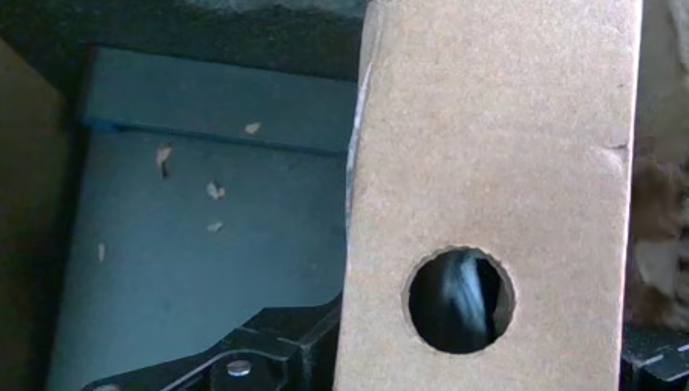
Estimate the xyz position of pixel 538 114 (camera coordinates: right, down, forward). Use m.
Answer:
(0.034, -0.014, 0.118)

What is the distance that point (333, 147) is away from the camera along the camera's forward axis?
367 millimetres

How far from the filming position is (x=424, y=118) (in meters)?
0.120

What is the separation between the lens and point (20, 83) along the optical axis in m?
0.390

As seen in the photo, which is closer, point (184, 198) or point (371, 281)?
point (371, 281)

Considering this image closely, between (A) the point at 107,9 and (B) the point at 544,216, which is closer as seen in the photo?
(B) the point at 544,216

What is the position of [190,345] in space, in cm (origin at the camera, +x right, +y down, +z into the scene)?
(-8.3, 8.2, 36.6)

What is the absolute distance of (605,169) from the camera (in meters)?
0.115

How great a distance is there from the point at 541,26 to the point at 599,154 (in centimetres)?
2.5

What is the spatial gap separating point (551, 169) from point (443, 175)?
19mm

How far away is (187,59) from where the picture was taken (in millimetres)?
372

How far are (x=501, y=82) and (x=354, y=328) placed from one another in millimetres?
51

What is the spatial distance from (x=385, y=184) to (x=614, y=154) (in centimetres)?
4.1

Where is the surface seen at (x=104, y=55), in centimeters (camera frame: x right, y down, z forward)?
(-12.5, -7.2, 37.4)

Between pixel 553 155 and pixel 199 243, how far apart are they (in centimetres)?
28.3

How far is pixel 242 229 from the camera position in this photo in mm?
373

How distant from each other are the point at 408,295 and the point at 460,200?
1.9 centimetres

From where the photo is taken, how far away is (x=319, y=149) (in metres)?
0.368

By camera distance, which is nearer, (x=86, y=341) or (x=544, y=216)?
(x=544, y=216)

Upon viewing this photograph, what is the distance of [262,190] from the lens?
0.375 meters

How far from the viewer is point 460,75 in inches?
4.76
